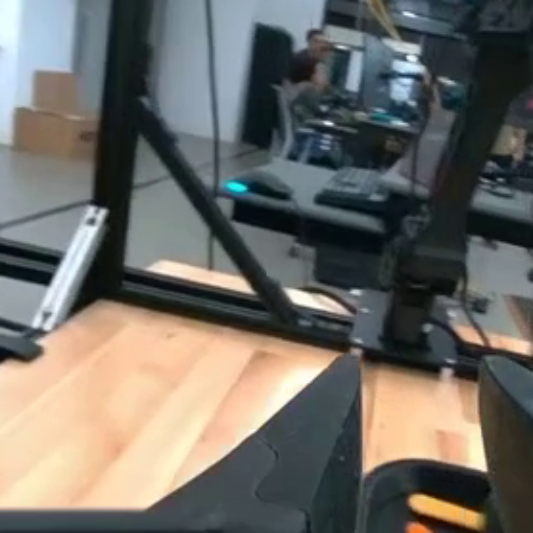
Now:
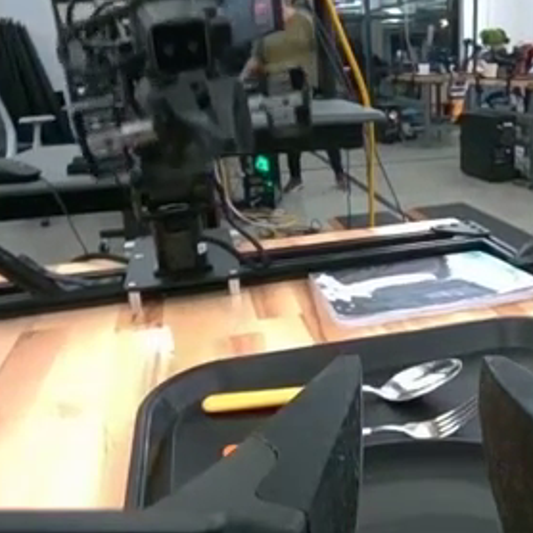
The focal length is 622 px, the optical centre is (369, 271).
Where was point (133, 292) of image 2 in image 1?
[356, 348]
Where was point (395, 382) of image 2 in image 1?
out of view
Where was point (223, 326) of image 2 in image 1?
[431, 415]
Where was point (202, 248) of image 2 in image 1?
[427, 328]
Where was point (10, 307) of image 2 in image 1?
[250, 321]
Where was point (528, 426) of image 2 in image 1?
on the gripper
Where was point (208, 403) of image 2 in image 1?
[415, 502]
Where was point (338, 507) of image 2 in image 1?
on the gripper
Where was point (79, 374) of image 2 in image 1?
hidden
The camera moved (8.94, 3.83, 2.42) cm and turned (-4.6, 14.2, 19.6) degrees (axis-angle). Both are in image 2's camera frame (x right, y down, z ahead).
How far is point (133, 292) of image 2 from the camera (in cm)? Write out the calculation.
Match in image 1: (356, 348)
Lens distortion: small
Corrected for the turn = (356, 348) rotated by (4.6, -14.2, -19.6) degrees = (221, 327)
Disparity in x = 221 - 133 = 88 px
Pixels from centre = 221 - 369 = -148 px
Depth = (focal length * move right - pixels from centre * move ahead) / disparity = (622 * 8.94 - (-148) * 2.42) / 88 = (5560.68 - (-358.16)) / 88 = 5918.84 / 88 = 67.3 cm
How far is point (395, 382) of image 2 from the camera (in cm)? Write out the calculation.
Match in image 1: out of view, so can't triangulate
Depth: about 48.7 cm
